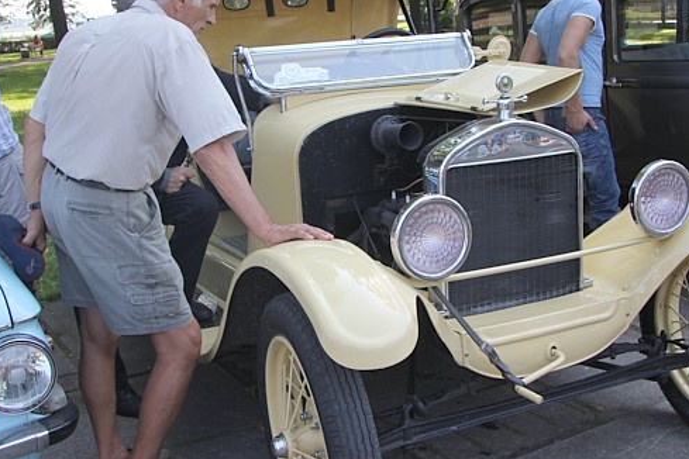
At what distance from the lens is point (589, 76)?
4.93m

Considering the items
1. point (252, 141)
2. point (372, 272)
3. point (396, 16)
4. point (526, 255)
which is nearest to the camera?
point (372, 272)

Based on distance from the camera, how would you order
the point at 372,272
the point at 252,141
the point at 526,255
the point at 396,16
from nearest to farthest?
the point at 372,272, the point at 526,255, the point at 252,141, the point at 396,16

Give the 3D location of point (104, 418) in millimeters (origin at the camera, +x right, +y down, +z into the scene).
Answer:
(-908, 718, 3116)

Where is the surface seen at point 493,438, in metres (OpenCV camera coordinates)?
(0.63, 0.88, 3.46)

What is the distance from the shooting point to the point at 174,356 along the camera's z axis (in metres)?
2.99

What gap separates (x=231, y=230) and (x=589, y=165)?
2193mm

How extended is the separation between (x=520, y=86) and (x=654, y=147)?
3.11 m

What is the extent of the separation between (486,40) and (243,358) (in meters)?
3.81

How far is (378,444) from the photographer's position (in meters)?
2.48

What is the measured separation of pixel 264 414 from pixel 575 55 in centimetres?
291

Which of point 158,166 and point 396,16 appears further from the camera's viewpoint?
point 396,16

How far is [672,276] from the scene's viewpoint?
3410mm

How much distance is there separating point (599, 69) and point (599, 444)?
2.52 m

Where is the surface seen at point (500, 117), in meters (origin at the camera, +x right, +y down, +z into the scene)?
(0.55, -0.40, 2.88)

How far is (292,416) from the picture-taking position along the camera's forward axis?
2.85m

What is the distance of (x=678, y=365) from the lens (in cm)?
315

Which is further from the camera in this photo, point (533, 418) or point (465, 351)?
point (533, 418)

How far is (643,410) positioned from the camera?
3618mm

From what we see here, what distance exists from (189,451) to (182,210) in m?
1.04

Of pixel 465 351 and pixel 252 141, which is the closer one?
pixel 465 351

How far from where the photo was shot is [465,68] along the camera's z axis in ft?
13.5

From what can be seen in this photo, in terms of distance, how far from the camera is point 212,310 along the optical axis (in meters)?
3.76
